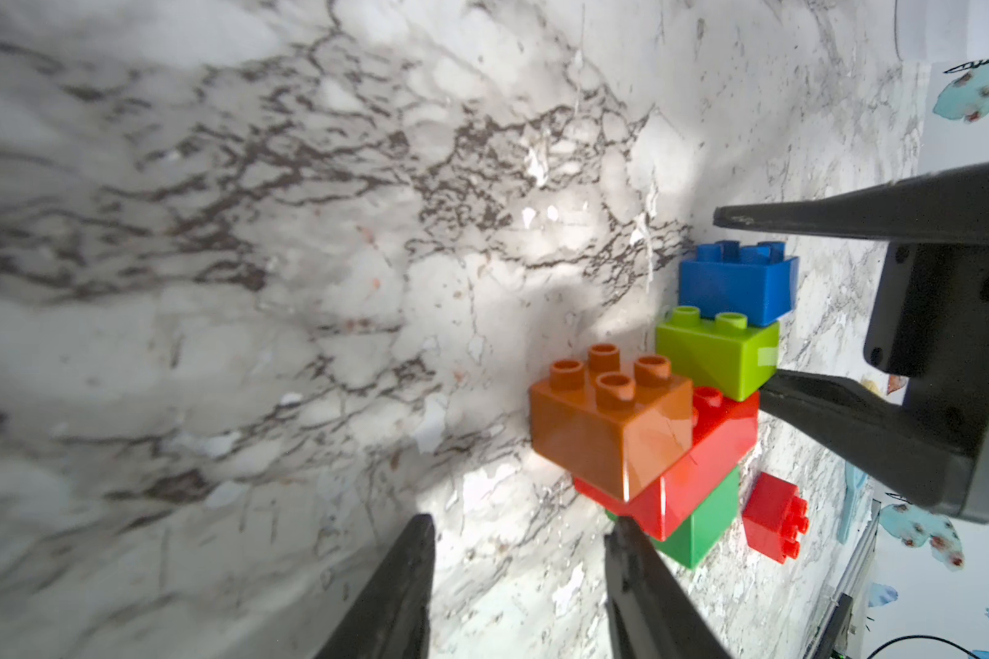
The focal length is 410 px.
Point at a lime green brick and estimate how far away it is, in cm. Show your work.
Pixel: (723, 352)
Opposite edges: (707, 385), (724, 312)
Apparent size = √((724 - 707)² + (385 - 312)²) = 75 px
Physical size ≈ 2.4 cm
Distance from the camera = focal length × physical size / apparent size = 410 × 2.4 / 75 = 13.1 cm
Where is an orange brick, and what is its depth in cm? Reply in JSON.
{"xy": [612, 424], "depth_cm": 9.4}
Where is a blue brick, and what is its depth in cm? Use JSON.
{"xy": [735, 278], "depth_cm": 14.5}
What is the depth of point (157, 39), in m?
0.062
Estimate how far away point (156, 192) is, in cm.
6.4
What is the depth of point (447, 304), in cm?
9.8
